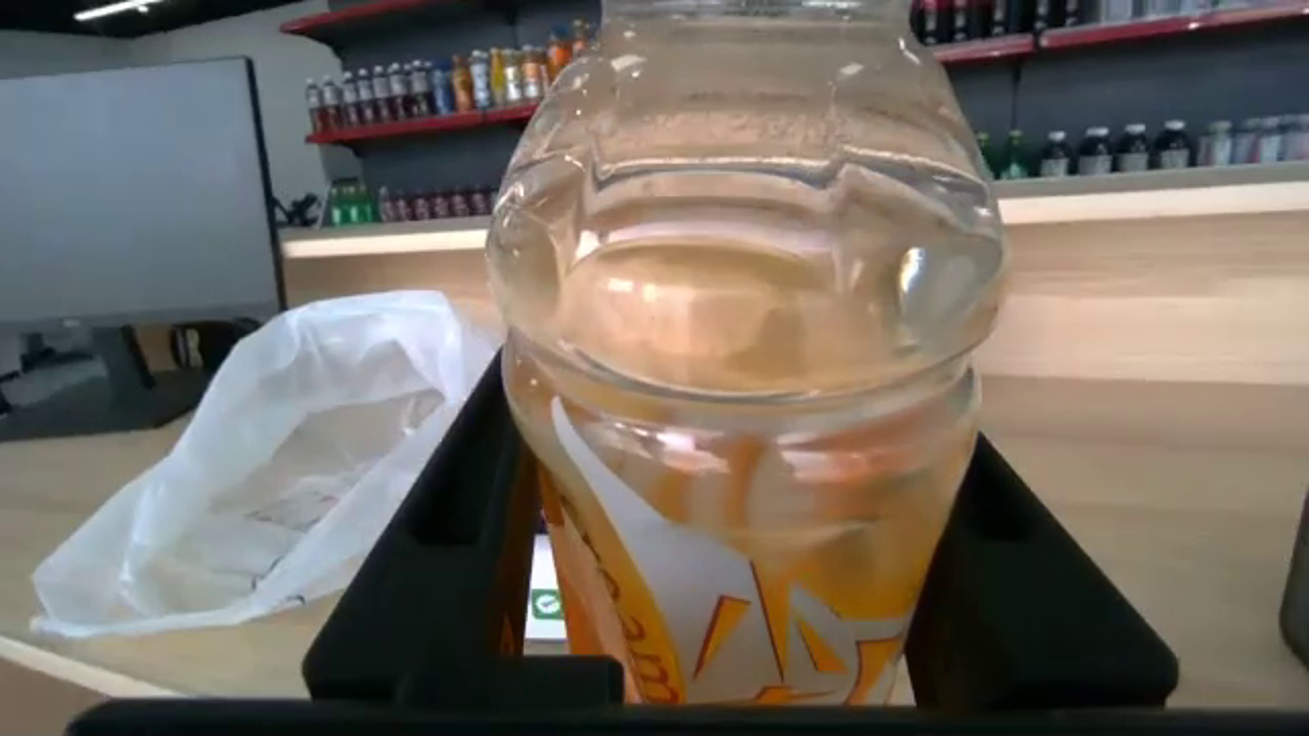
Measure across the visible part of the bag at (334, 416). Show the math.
Physical size ≈ 31.9 cm
Edges: (140, 633), (442, 297)
Apparent size = √((442 − 140)² + (633 − 297)²) = 452 px
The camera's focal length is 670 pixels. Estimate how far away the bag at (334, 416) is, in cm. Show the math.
Distance = focal length × physical size ÷ apparent size = 670 × 31.9 ÷ 452 = 47.3 cm
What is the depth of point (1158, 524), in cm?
40.5
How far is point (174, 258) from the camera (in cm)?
77.8
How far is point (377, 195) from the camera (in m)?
2.493
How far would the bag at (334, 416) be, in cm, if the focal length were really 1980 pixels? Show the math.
Distance = focal length × physical size ÷ apparent size = 1980 × 31.9 ÷ 452 = 139.7 cm
